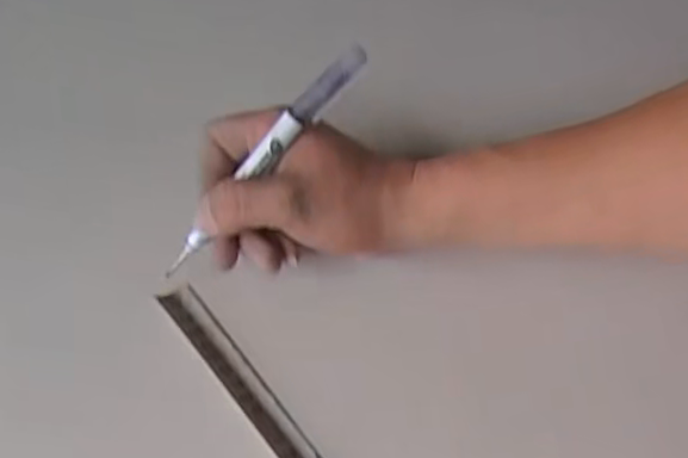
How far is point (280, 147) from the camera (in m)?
0.41
